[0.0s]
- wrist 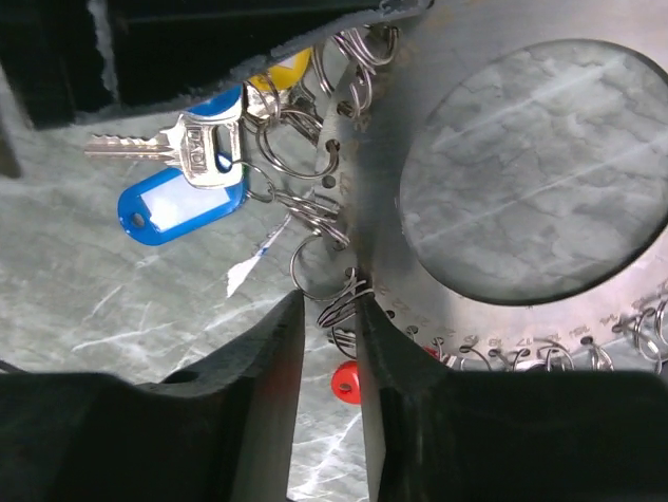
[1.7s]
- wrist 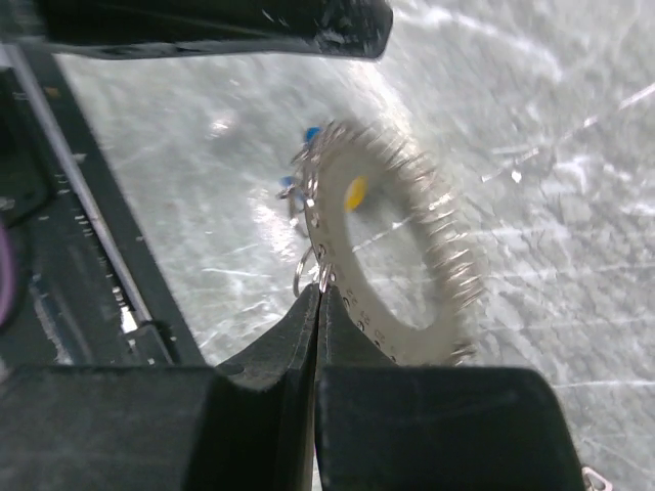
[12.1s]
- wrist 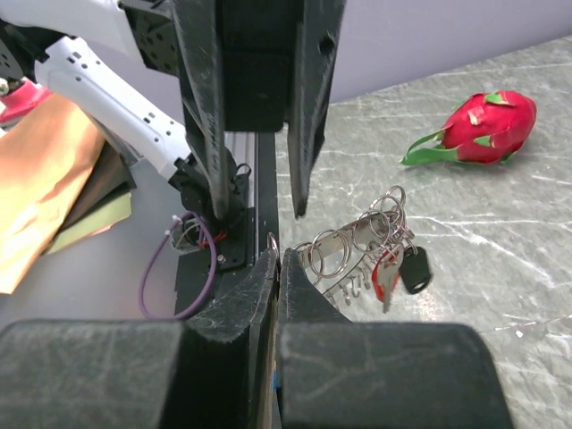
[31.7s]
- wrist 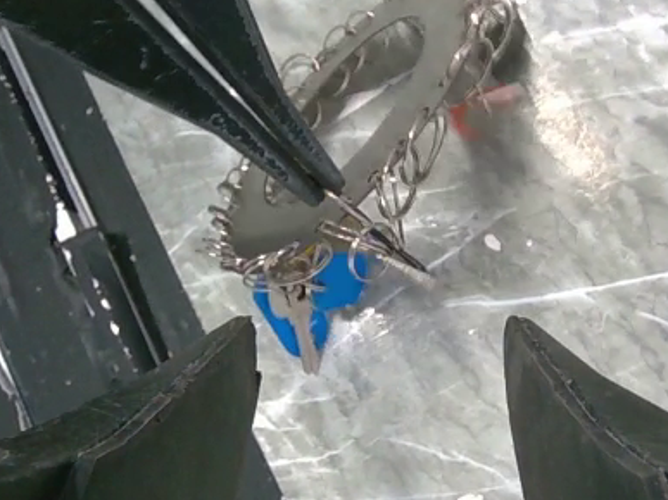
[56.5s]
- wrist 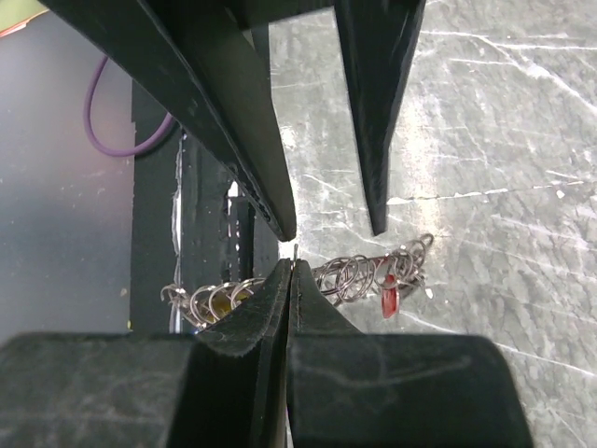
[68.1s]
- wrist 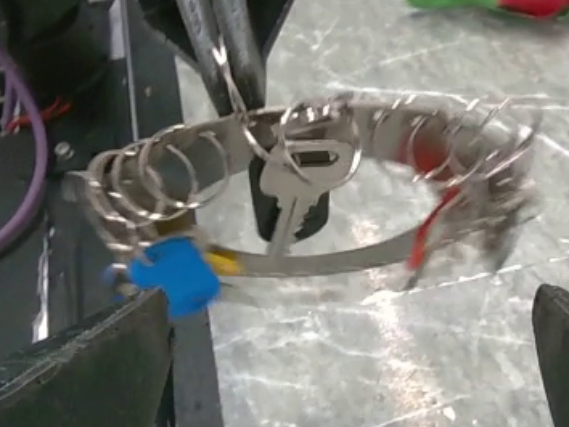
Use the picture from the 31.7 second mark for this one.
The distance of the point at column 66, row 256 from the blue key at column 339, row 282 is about 0.150 m.
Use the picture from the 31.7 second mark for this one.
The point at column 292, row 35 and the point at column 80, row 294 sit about 0.161 m from each other.
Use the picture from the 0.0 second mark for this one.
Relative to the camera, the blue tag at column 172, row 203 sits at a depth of 0.141 m.
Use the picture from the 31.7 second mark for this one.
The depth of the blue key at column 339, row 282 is 0.279 m.
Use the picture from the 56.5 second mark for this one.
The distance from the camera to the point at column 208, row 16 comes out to 0.092 m.
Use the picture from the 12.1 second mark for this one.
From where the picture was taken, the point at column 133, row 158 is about 0.786 m away.
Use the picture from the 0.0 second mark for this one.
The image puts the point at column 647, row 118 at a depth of 0.116 m.
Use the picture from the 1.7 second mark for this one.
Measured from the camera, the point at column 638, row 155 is 0.252 m away.
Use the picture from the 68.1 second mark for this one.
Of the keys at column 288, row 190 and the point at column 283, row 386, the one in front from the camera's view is the keys at column 288, row 190.
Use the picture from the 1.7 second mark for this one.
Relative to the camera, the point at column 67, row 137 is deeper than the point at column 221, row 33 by 0.224 m.
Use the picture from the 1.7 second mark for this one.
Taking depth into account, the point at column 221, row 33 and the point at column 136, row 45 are 0.019 m apart.
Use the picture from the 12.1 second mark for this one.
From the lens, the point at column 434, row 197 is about 0.501 m away.
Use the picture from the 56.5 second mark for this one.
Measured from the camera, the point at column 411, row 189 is 0.341 m away.
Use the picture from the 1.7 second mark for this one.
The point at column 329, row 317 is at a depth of 0.108 m.
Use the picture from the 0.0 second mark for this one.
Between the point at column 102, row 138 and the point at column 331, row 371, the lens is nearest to the point at column 102, row 138.
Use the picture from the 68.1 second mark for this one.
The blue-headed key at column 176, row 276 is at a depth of 0.162 m.
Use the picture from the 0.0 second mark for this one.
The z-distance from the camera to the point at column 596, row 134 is 0.120 m.
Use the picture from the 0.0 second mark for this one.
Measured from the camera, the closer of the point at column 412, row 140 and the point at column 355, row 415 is the point at column 412, row 140.
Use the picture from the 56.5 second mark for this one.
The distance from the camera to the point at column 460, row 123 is 0.347 m.
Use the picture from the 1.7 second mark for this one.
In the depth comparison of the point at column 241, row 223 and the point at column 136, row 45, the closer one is the point at column 136, row 45.
